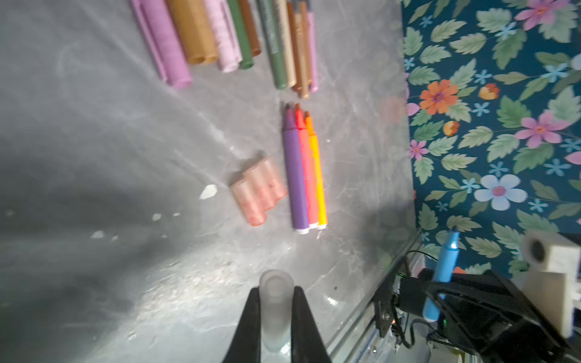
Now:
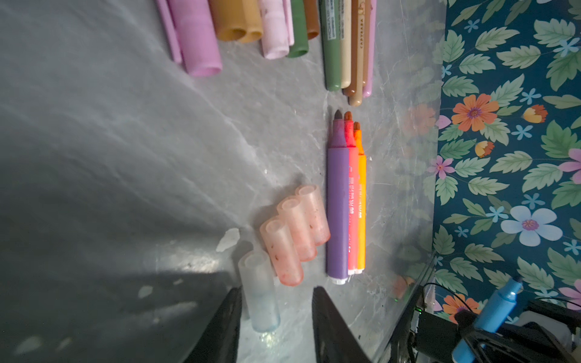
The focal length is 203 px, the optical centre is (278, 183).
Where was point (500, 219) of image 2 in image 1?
[473, 189]
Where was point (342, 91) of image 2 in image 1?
[292, 89]
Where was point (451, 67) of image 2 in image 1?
[413, 59]
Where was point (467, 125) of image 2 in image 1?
[434, 108]
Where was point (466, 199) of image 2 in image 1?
[442, 176]
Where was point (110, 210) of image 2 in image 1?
[133, 166]
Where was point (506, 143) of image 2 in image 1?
[468, 121]
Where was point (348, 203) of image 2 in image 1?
[303, 171]
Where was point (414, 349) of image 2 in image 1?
[398, 309]
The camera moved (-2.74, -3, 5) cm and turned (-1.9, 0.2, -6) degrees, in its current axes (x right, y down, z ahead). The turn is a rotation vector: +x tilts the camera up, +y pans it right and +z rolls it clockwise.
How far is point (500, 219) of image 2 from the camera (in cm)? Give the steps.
Match in image 1: (473, 189)
Lens distortion: small
Corrected for the turn = (473, 189) rotated by (1.9, -0.2, 6) degrees = (470, 202)
Parallax in x = 470 − 500 = -30 px
Pixels from centre = 470 − 278 = 192 px
Depth = (focal length × move right − pixels from centre × move ahead) / parallax = (203 × (-2.74) − 192 × 5) / (-30) = (-556.22 − 960) / (-30) = -1516.22 / (-30) = 50.5 cm
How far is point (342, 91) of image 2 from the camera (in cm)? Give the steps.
Match in image 1: (292, 89)
Lens distortion: small
Corrected for the turn = (292, 89) rotated by (1.9, -0.2, 6) degrees = (302, 83)
Parallax in x = 302 − 342 = -40 px
Pixels from centre = 302 − 278 = 24 px
Depth = (focal length × move right − pixels from centre × move ahead) / parallax = (203 × (-2.74) − 24 × 5) / (-40) = (-556.22 − 120) / (-40) = -676.22 / (-40) = 16.9 cm
